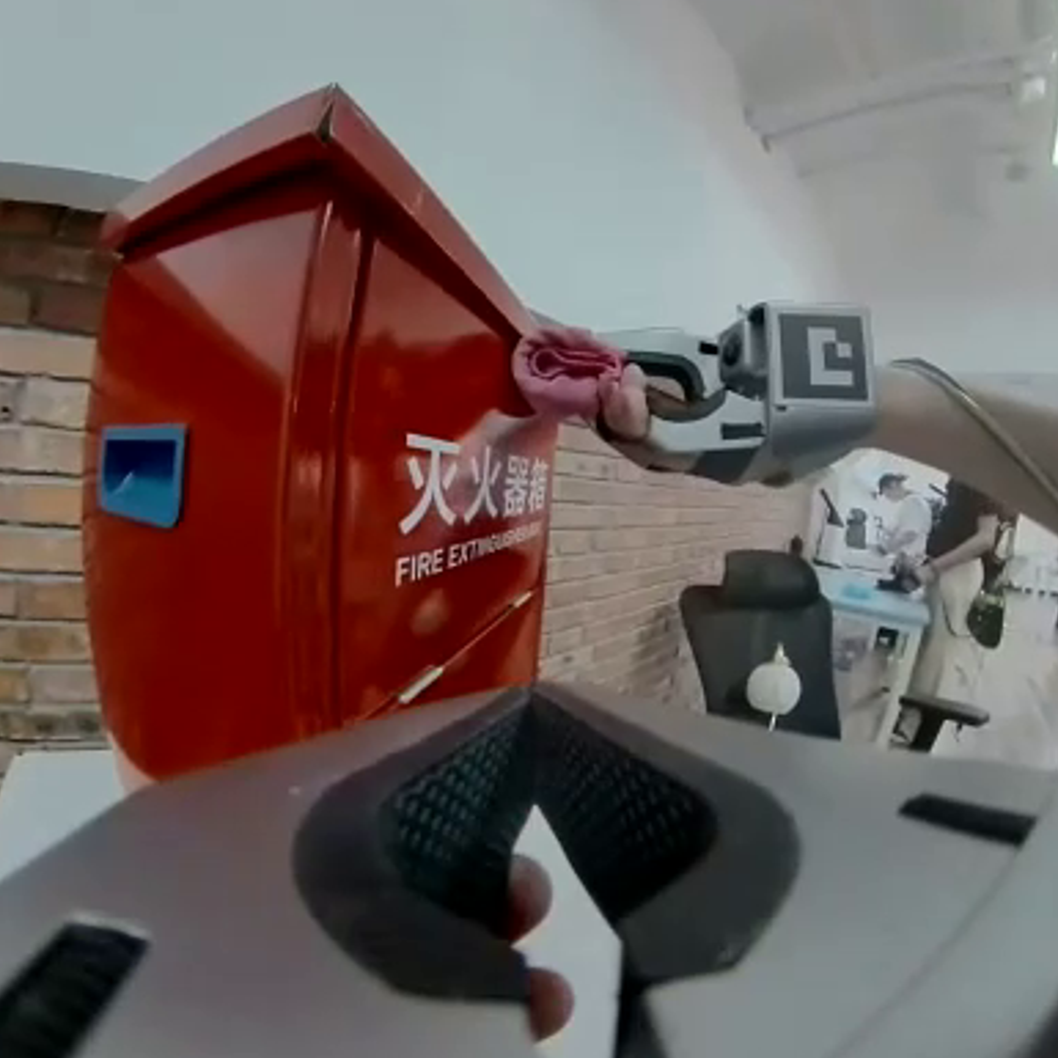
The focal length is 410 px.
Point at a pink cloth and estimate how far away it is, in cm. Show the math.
Position in the image: (564, 372)
Opposite edges: (543, 413), (585, 330)
Apparent size = √((585 − 543)² + (413 − 330)²) = 93 px
Actual size ≈ 6.0 cm
Depth = focal length × actual size ÷ apparent size = 410 × 6.0 ÷ 93 = 26.5 cm
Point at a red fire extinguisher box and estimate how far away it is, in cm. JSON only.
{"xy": [320, 479], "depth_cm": 12.2}
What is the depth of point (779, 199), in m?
1.476
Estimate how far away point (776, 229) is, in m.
1.420
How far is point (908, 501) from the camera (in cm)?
238.6
